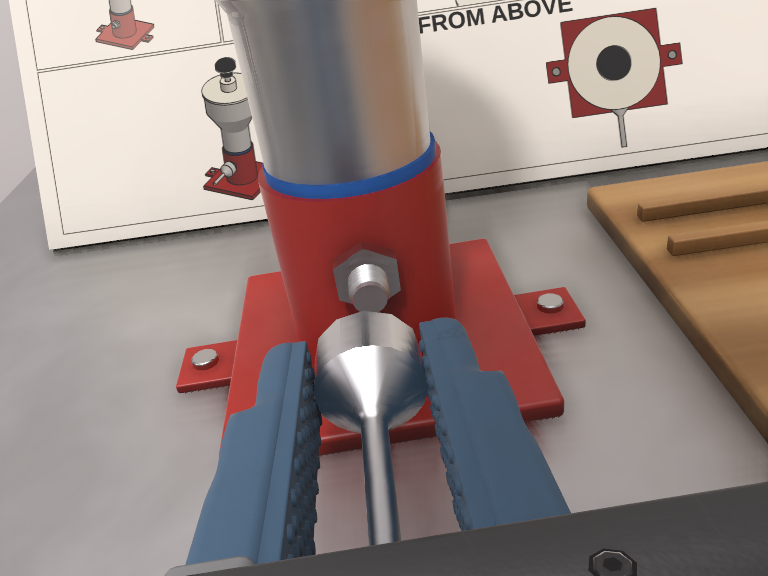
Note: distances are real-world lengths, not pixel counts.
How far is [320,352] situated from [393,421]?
0.081ft

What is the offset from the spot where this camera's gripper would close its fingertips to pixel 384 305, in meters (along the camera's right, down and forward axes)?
(0.004, -0.014, 0.027)

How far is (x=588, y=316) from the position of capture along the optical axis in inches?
9.82

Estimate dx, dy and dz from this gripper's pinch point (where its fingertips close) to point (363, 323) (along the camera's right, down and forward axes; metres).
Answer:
(-0.001, -0.011, -0.009)

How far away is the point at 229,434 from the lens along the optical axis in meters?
0.124

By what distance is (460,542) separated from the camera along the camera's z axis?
0.072m

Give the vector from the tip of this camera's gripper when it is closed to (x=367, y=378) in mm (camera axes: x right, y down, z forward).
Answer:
(0, 1, -18)

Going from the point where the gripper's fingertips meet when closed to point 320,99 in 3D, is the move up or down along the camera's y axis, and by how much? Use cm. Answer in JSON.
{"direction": "up", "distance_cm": 7.0}

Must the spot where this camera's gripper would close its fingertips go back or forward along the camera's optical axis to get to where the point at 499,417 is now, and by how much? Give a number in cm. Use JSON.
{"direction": "back", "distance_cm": 4.7}

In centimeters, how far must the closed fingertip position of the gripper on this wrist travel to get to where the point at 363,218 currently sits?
4.9

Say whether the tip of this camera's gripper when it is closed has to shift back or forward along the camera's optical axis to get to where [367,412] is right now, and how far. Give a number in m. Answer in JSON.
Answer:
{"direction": "back", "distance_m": 0.020}

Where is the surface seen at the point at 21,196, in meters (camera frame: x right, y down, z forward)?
(-0.245, -0.062, 0.442)

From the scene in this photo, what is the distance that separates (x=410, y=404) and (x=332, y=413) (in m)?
0.018

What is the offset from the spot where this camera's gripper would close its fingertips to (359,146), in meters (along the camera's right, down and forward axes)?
(-0.003, -0.059, 0.020)

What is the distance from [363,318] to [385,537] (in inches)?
2.15

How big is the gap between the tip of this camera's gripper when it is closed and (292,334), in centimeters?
9.4

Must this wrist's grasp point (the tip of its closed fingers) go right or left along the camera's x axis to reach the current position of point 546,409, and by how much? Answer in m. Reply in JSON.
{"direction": "right", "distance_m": 0.055}

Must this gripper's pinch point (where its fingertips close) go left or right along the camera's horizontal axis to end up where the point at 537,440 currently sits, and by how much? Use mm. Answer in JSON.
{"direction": "right", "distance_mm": 51}

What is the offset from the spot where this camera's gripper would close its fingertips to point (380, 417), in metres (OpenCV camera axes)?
(0.003, 0.009, -0.020)

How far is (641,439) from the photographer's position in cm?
19.6
